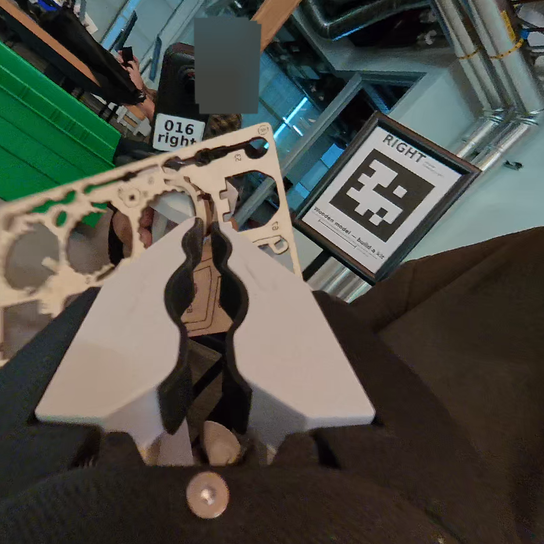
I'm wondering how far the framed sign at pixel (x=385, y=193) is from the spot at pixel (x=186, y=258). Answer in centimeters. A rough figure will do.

Around 77 cm

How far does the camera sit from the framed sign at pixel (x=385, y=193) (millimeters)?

Around 809 mm

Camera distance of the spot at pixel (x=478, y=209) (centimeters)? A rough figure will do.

Around 289 cm

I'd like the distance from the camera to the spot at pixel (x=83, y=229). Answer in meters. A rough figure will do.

Around 0.41 m

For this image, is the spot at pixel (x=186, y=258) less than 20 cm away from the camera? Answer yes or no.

Yes

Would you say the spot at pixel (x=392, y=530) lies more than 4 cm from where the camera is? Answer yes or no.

Yes

